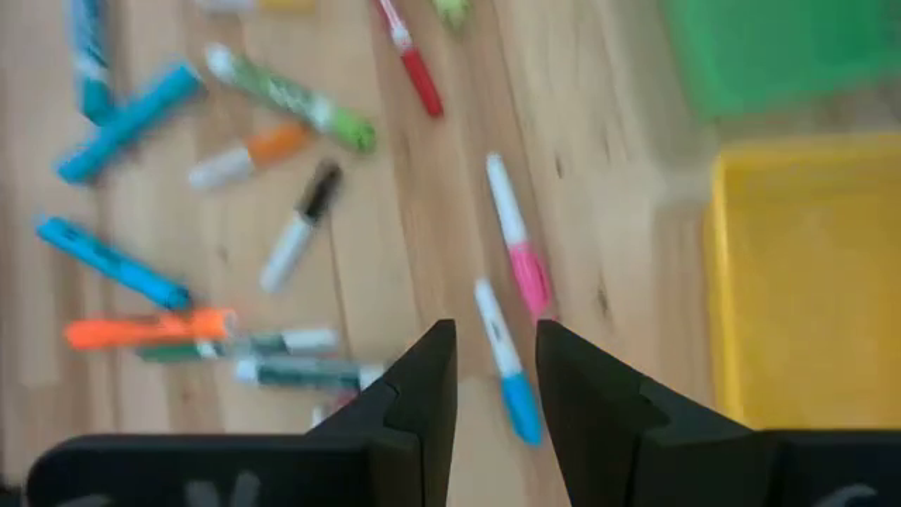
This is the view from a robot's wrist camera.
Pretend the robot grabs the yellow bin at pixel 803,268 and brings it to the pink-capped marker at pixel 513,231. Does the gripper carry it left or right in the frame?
left
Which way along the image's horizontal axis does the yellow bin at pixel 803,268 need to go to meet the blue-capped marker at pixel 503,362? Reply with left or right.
left
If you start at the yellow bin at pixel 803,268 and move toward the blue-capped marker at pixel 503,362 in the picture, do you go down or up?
down
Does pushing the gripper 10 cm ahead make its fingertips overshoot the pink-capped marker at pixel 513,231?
no
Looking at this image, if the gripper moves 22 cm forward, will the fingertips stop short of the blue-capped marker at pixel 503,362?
no
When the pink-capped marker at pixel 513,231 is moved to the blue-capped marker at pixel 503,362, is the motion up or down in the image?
down
